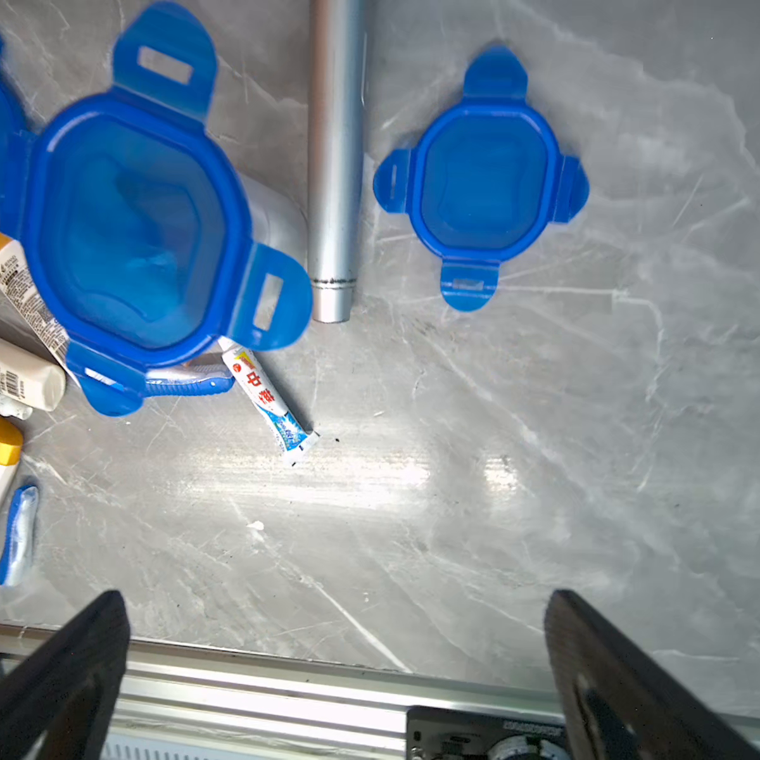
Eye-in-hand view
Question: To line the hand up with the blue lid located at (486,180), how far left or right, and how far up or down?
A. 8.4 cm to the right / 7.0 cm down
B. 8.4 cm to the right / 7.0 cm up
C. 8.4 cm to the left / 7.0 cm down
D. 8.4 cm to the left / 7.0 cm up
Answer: B. 8.4 cm to the right / 7.0 cm up

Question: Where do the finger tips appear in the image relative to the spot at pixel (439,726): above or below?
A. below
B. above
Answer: B. above

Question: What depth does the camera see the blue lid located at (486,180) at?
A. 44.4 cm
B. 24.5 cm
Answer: B. 24.5 cm

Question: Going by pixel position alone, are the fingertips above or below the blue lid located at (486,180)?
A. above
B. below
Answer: B. below

